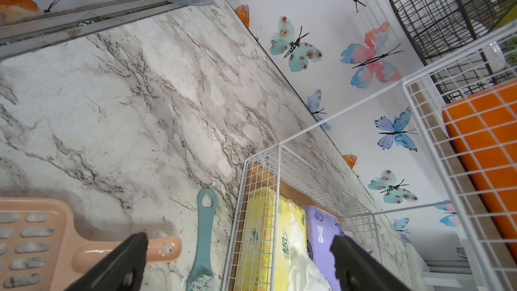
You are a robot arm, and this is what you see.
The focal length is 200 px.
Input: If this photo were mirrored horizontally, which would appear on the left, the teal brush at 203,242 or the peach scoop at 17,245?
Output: The teal brush
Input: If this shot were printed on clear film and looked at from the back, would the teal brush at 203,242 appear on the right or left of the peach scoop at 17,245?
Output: Left
